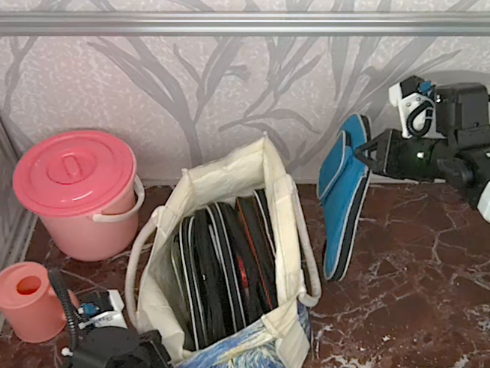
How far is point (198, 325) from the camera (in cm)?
82.6
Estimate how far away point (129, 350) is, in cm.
59.4
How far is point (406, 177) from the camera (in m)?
0.811
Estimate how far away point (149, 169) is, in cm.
123.4
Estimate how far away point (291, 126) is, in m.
1.162
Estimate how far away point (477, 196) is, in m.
0.651
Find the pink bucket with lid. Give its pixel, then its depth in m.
(86, 189), 0.974 m
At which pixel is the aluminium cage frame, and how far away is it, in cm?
(17, 197), 96.7 cm
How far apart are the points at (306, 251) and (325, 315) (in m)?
0.146
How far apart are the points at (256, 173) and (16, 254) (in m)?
0.555
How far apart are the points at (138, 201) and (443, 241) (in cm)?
61.6
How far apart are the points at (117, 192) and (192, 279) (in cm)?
23.8
